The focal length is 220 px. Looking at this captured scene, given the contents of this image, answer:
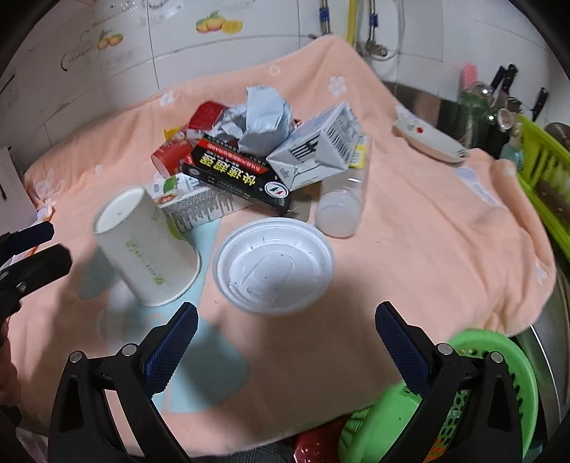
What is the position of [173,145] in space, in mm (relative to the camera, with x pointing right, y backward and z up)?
(-161, -269, 140)

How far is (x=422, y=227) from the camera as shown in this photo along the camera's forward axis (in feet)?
0.653

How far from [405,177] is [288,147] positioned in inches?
7.35

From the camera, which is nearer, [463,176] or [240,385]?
[240,385]

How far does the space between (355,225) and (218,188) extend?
13.5cm

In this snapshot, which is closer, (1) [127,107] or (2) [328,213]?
(2) [328,213]

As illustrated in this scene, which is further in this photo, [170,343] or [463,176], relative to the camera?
[463,176]

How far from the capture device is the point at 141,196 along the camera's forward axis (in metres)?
0.126

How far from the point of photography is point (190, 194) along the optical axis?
0.653 feet

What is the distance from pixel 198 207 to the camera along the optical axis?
0.210m

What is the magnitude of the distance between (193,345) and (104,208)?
5.08 inches

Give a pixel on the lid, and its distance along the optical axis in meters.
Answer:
(272, 265), 0.176 meters

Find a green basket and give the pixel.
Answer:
(528, 388)

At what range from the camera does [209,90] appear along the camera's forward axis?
0.352m

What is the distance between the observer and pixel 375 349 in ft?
0.429

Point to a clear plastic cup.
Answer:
(341, 210)

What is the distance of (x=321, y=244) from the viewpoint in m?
0.179

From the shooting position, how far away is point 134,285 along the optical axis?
144 mm

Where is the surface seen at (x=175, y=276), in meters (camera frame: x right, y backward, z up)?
(-0.087, -0.159, -0.027)

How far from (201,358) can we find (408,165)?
0.358 metres

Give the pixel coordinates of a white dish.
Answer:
[427, 141]
